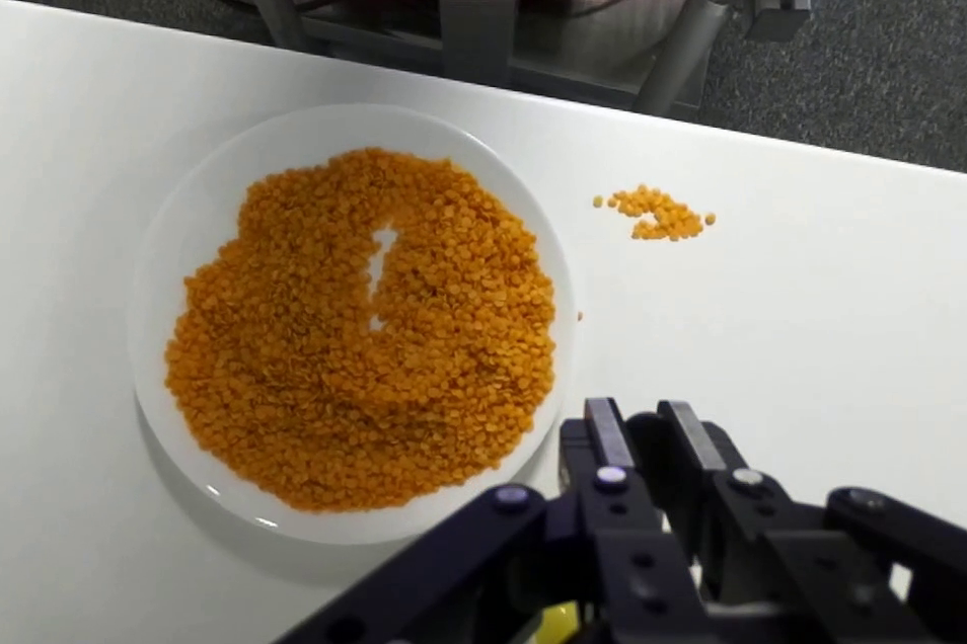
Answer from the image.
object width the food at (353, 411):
150 mm.
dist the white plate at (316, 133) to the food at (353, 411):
120 mm.
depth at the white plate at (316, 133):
311 mm.
